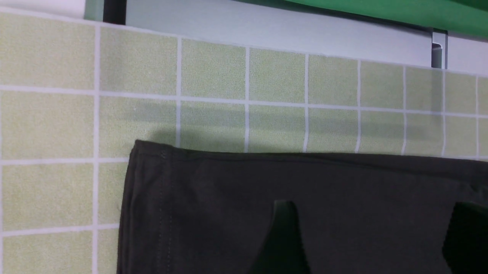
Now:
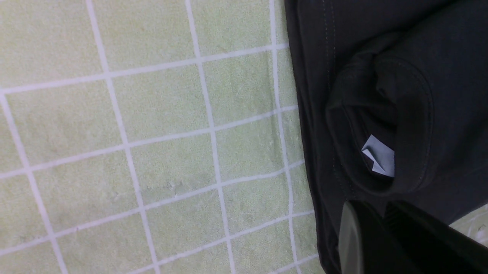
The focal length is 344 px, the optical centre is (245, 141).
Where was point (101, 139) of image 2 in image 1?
out of view
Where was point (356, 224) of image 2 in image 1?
on the gripper
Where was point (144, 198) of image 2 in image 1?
out of view
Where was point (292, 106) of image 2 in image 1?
out of view
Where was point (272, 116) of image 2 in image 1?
out of view
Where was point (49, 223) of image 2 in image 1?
out of view
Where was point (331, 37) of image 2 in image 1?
out of view
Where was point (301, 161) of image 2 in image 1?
out of view
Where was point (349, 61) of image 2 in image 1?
out of view
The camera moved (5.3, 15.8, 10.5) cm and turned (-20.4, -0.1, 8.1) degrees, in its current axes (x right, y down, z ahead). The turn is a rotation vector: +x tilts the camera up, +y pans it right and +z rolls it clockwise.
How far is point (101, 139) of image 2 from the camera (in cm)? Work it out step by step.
In image 1: out of view, so can't triangulate
Depth ~ 18.0 cm
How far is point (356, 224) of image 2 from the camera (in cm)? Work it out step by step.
In image 1: it moves with the camera, so can't triangulate
Depth ~ 9.9 cm
